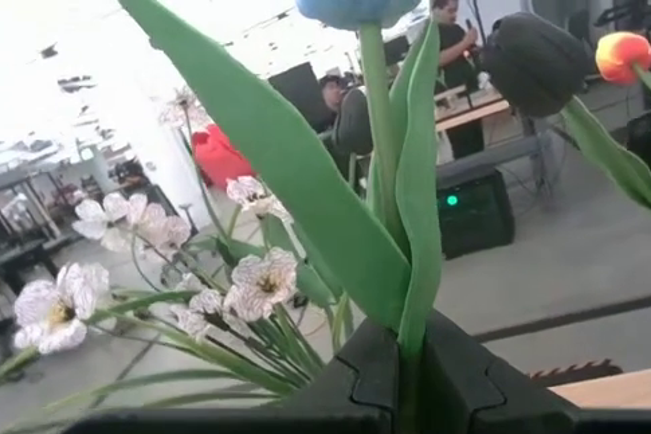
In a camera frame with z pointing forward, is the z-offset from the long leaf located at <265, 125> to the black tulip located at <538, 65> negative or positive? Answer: positive
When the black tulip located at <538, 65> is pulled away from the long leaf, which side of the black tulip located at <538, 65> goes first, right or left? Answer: right
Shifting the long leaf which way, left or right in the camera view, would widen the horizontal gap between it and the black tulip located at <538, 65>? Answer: left
